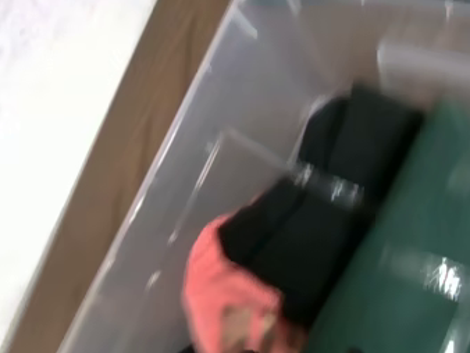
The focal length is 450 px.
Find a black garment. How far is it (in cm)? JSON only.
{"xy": [291, 238], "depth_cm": 30.2}
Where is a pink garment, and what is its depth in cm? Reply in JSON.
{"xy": [232, 303], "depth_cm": 31.0}
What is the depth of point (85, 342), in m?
0.278
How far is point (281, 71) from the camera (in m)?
0.342
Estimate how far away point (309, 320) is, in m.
0.300
